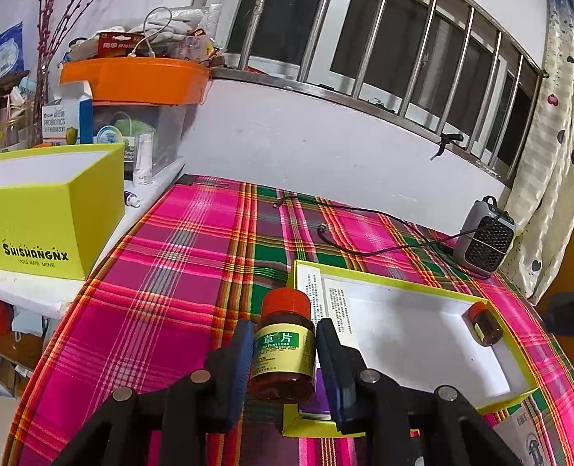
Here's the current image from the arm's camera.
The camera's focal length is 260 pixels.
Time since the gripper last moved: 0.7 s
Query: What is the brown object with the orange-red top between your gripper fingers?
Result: It is a brown bottle with an orange-red cap and a green and yellow label.
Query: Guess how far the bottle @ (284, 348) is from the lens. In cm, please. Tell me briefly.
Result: Its depth is about 10.2 centimeters.
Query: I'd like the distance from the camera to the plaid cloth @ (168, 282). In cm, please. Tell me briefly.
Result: I'd say 22.1 centimeters.
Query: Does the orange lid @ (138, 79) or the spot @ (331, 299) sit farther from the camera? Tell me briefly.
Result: The orange lid.
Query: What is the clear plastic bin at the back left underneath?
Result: The clear bin is under an orange container with a pile of things on top.
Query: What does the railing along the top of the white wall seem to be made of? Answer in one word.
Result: Metal
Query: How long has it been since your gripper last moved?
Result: 0.7 seconds
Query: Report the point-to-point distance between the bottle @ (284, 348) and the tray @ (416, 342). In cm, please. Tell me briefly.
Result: Roughly 18.8 centimeters.
